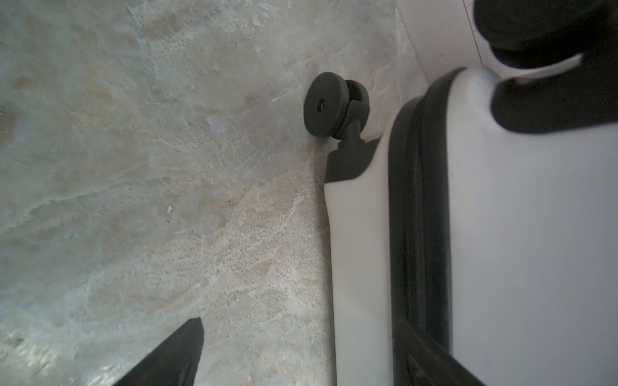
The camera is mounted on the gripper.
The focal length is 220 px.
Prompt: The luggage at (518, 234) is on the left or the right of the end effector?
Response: Right.

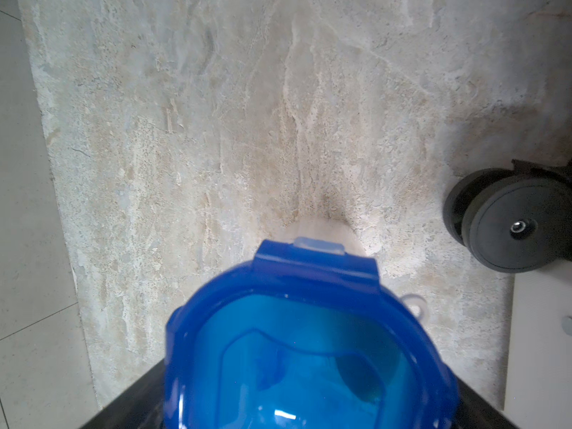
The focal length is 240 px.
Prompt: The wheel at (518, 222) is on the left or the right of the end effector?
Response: Right.

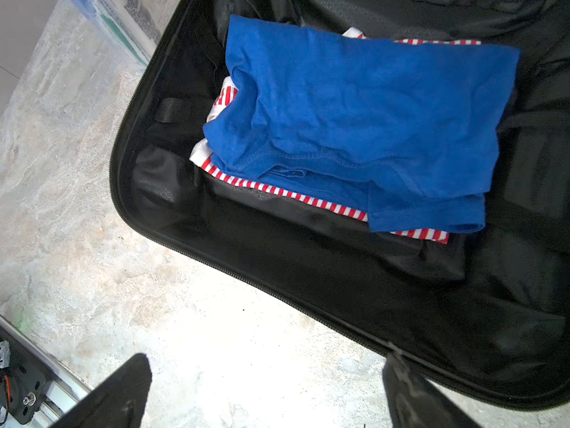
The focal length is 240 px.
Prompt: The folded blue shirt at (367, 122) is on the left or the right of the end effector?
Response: Right.

